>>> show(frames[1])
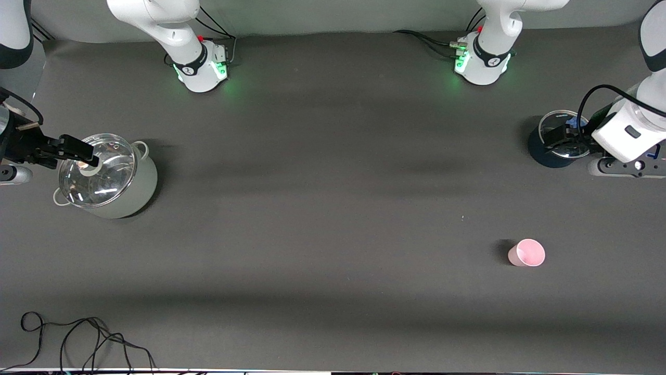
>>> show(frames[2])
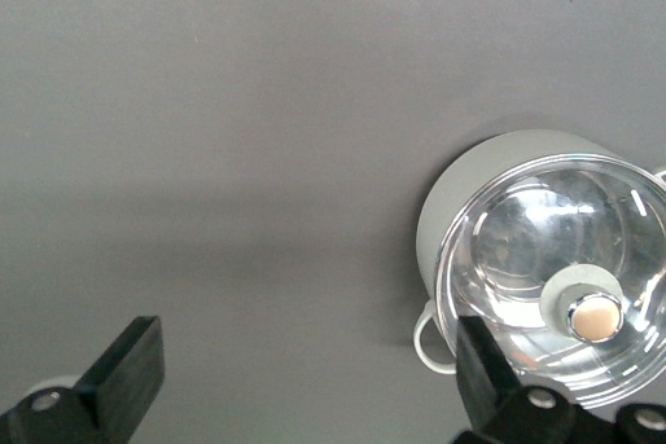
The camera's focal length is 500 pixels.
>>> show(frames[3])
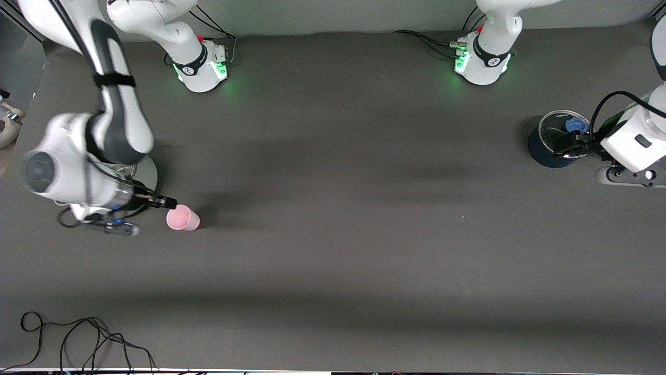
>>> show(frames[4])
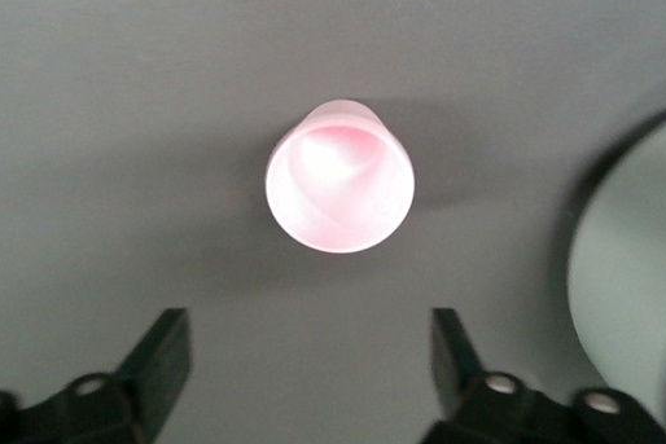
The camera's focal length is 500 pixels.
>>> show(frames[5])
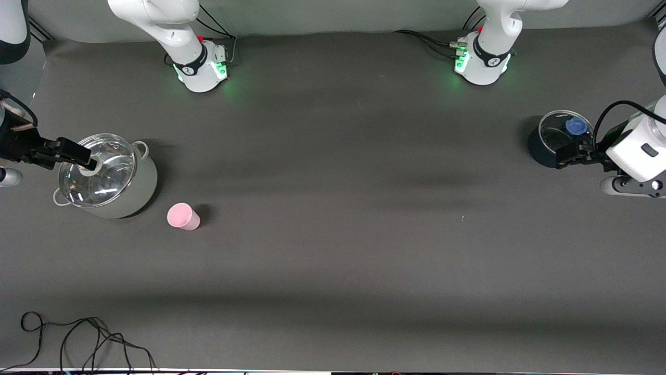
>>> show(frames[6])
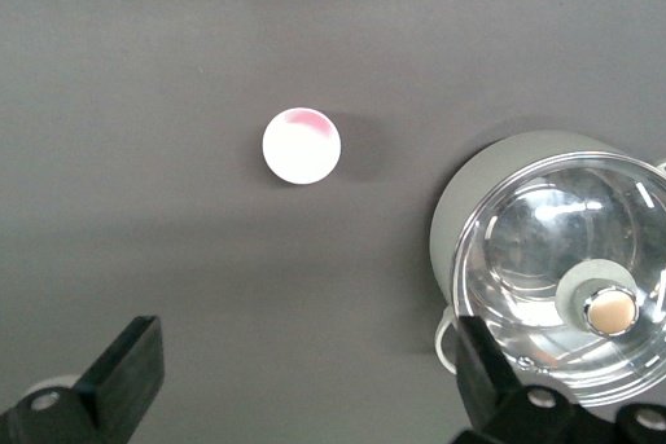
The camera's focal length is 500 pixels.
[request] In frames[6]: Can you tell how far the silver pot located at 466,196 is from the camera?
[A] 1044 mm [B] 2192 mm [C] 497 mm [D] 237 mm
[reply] C
